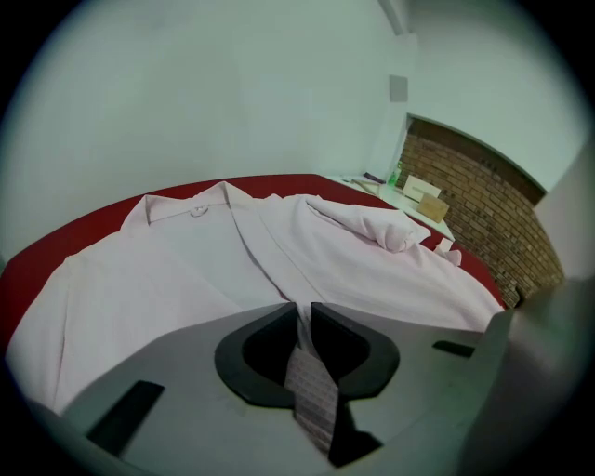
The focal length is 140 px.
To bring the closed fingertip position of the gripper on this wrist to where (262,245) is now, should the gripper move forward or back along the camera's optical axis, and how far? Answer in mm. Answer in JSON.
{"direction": "forward", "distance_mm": 43}

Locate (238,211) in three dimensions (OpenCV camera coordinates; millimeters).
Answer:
(-95, -37, 204)

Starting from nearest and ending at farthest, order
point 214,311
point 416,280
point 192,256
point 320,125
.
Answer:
point 214,311 < point 192,256 < point 416,280 < point 320,125

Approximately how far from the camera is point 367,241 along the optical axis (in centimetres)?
20.0

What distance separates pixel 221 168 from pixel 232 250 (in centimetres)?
31.6

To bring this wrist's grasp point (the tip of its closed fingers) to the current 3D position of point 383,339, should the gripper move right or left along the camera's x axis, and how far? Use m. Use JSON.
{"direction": "right", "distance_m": 0.032}

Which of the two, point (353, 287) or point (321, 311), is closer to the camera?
point (321, 311)

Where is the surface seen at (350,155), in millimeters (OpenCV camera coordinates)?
(298, -485, 759)

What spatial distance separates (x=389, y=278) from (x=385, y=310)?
0.132ft

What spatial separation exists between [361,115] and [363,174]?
1.525 ft

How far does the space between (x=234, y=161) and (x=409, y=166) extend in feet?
4.61

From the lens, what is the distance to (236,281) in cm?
11.0

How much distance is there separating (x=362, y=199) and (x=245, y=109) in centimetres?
42.8

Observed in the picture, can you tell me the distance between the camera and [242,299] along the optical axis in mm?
98

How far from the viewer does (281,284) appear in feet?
0.37

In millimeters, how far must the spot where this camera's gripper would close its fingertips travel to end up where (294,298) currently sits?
14

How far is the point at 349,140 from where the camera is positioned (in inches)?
26.68

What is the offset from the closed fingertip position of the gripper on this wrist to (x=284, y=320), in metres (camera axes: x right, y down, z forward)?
(-0.019, 0.002, -0.026)

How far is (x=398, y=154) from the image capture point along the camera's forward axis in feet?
3.24

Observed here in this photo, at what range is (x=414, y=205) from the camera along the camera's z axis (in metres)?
0.57

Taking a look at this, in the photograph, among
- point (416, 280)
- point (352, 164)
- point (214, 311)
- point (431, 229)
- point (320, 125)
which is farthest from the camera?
point (352, 164)

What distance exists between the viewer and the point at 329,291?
0.386 ft

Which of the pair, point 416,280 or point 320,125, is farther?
point 320,125

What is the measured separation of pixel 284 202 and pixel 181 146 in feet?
0.94

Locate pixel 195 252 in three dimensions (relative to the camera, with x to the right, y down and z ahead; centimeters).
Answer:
(-11.0, 1.8, 12.7)

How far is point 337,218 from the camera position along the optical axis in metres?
0.23

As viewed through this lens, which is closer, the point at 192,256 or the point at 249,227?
the point at 192,256
